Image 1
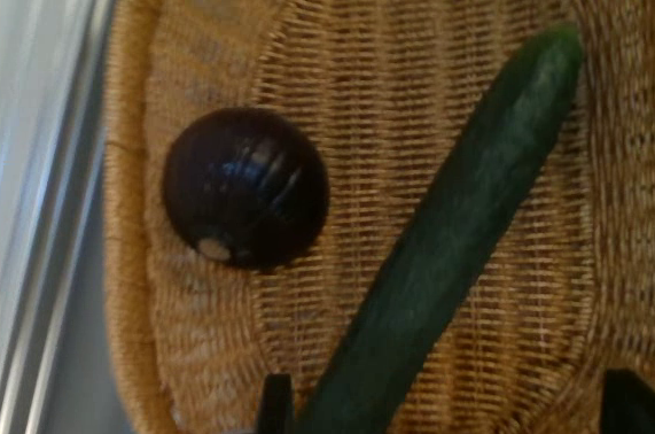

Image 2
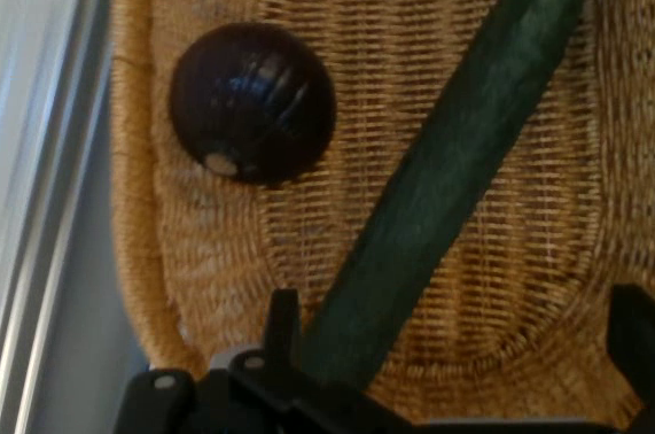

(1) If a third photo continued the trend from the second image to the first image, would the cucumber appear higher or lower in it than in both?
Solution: Lower
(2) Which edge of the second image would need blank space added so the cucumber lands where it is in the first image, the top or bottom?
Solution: Top
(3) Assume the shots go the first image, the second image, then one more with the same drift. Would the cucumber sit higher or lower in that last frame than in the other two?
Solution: Higher
